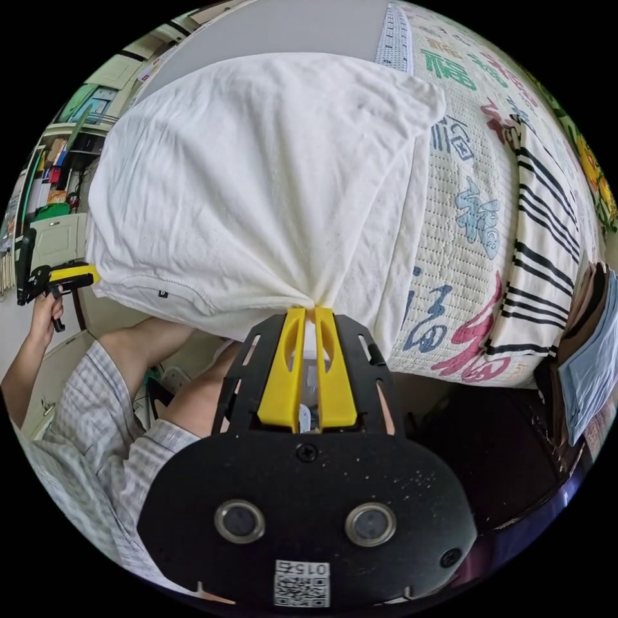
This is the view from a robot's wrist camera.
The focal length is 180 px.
depth of point [358, 244]
around 173 mm
For point [209, 230] and point [442, 310], which is farther from the camera?
point [442, 310]
Quick one: depth of point [253, 198]?
around 157 mm
Work out how far point [469, 253] is from the camera's viewpoint.
around 166 mm
Not the pixel distance, the real one: how far is point [358, 244] from point [388, 234]?
around 35 mm
What's the z-distance of point [445, 271] from the camera?
around 183 mm
What's the 3D distance point [253, 198] to point [442, 310]?
around 256 mm
Where along the depth axis is point [388, 234], counting from the camera?
around 170 mm
